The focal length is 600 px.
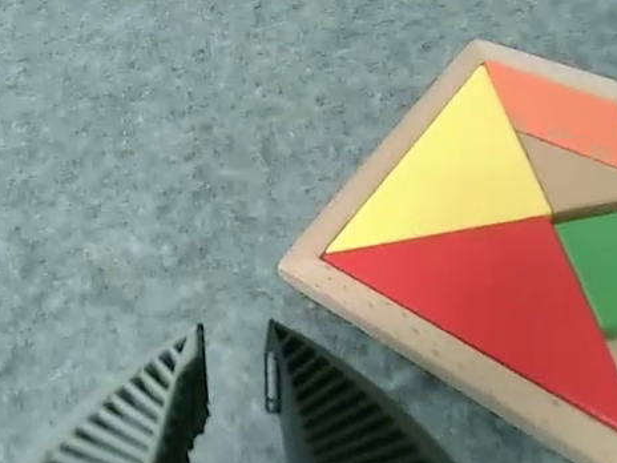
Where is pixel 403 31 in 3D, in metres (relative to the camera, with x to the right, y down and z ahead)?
(0.039, -0.083, 0.257)

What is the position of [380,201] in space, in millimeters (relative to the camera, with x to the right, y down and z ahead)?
(23, -10, 197)

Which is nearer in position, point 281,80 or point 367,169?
point 367,169

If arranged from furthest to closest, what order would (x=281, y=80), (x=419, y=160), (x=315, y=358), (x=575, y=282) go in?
(x=281, y=80) → (x=419, y=160) → (x=575, y=282) → (x=315, y=358)

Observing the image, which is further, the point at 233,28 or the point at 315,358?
the point at 233,28

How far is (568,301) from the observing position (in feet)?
0.56

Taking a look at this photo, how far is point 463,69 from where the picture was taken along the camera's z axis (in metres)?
0.23

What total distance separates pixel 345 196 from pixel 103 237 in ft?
0.29

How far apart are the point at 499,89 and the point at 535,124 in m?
0.02

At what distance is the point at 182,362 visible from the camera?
0.354ft

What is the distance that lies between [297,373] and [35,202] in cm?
16.2

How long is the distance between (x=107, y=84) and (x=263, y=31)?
73 mm

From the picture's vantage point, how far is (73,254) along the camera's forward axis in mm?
212

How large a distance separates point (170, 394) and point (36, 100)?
0.21 m

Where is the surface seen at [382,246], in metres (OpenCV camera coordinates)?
(0.023, 0.005, 0.187)

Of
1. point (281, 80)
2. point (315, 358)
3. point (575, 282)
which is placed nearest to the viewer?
point (315, 358)

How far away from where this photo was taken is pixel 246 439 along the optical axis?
0.17m

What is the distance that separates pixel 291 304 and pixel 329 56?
116 mm

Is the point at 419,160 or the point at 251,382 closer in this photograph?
the point at 251,382

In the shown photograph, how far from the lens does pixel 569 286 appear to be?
0.17 metres

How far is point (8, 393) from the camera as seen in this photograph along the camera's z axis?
0.606 ft

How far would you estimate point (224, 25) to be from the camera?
0.903 ft

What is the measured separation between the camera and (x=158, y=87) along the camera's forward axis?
257 mm
